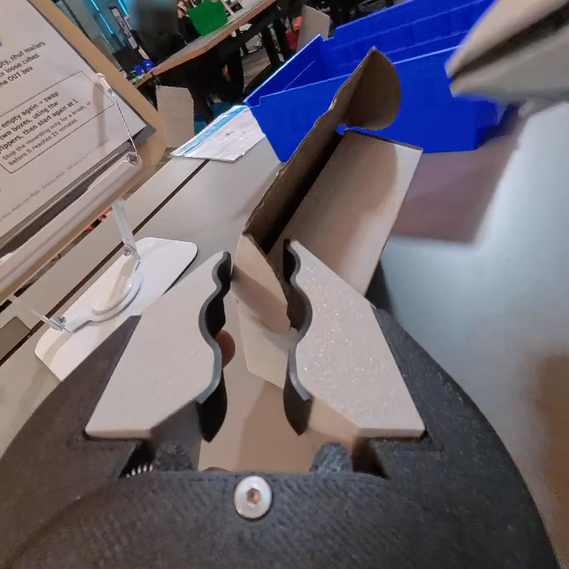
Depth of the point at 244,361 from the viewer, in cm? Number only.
26.9
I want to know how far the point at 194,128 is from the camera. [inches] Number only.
109.7
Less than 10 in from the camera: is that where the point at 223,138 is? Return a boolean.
false
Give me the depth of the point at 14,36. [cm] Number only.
26.7
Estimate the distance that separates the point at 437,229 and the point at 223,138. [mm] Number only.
556
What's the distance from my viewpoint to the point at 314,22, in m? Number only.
2.701
